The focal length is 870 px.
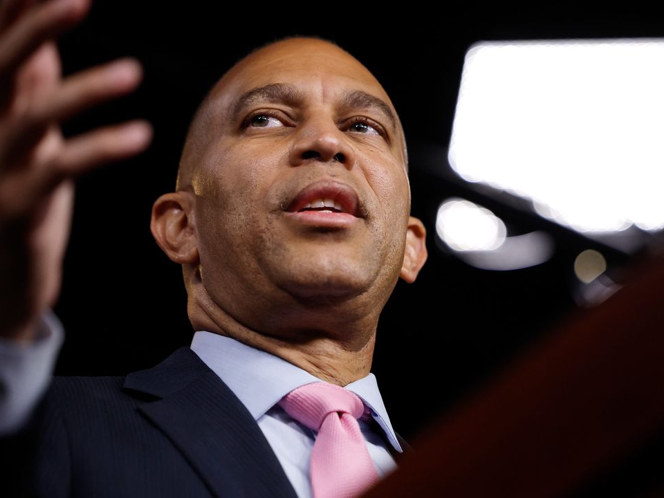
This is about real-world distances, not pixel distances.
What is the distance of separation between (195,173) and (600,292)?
1470 mm

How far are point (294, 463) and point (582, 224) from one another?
1754 millimetres

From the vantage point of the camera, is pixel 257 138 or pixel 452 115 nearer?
pixel 257 138

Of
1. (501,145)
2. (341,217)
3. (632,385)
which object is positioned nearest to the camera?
(632,385)

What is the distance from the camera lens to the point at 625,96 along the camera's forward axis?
282 cm

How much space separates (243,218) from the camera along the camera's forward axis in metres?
1.45

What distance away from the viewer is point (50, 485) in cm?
95

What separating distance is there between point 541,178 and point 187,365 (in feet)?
5.89

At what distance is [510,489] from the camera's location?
19.1 inches

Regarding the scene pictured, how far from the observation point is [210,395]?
122 centimetres

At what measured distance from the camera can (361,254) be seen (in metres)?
1.42

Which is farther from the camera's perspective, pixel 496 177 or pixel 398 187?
pixel 496 177

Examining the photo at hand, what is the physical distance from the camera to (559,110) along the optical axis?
2895 millimetres

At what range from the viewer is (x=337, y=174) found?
1.45m

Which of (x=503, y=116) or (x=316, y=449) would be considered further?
(x=503, y=116)

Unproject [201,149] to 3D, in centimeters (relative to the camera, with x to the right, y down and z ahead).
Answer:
(-25, -19, 167)

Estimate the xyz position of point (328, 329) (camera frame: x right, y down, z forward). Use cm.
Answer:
(-1, 14, 149)

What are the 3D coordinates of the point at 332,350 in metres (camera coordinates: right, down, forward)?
(0.00, 0.17, 1.50)

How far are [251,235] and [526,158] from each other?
165cm

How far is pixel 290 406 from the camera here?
1.30 meters

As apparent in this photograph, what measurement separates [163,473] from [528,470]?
0.67 meters

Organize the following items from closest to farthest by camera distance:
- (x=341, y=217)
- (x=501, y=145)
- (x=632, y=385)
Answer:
(x=632, y=385)
(x=341, y=217)
(x=501, y=145)

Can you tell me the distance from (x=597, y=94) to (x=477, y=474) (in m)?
2.54
